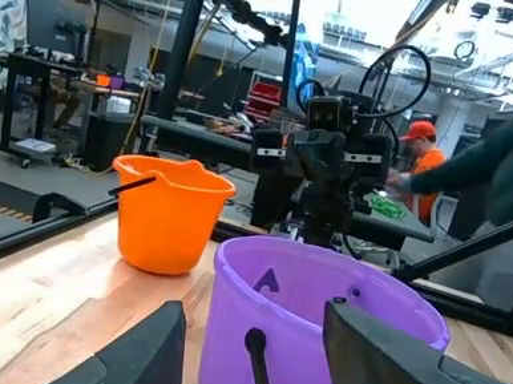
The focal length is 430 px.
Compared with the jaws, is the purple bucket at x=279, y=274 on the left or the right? Right.
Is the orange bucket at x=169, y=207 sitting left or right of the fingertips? Left.
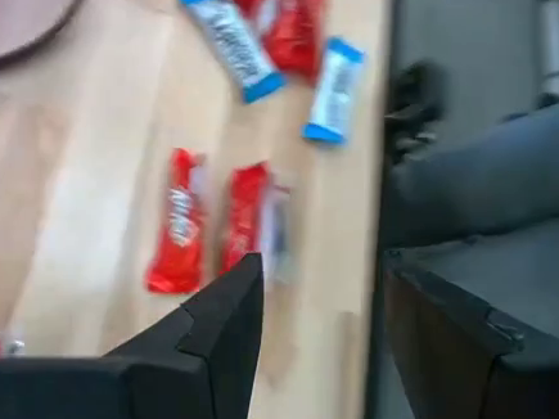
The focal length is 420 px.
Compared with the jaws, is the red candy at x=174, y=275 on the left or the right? Left.
